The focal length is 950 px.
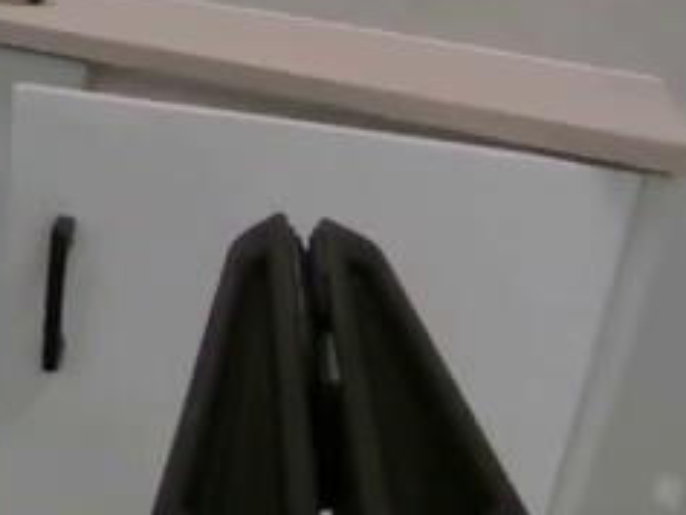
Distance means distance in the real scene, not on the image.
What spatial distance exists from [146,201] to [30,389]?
204 mm

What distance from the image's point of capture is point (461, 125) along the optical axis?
2.058 feet

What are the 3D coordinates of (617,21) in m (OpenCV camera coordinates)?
(0.314, -0.269, 1.130)

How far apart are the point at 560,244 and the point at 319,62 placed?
220 millimetres

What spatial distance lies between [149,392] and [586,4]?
0.714m

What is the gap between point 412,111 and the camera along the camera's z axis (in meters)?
0.632

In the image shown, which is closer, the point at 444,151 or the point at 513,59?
the point at 444,151

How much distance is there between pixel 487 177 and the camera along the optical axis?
2.022 feet

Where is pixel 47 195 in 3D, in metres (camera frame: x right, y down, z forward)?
(-0.226, -0.047, 0.715)

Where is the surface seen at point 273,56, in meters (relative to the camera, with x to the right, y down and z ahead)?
(-0.050, -0.145, 0.693)

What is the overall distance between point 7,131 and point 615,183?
1.449 feet

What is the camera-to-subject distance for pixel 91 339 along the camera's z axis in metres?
0.733

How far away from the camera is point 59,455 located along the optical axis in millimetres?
769

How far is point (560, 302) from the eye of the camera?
61.4cm

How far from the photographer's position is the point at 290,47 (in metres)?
0.740

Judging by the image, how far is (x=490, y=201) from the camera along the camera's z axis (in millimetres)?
616

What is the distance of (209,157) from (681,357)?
75.4 centimetres

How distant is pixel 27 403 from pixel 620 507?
81.9 cm

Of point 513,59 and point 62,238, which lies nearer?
point 62,238

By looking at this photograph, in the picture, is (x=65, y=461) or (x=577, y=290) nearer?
(x=577, y=290)

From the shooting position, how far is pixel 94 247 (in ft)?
2.337

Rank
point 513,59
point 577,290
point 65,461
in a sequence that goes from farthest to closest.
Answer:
point 513,59
point 65,461
point 577,290

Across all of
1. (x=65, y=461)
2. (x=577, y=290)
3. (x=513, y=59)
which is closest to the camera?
(x=577, y=290)
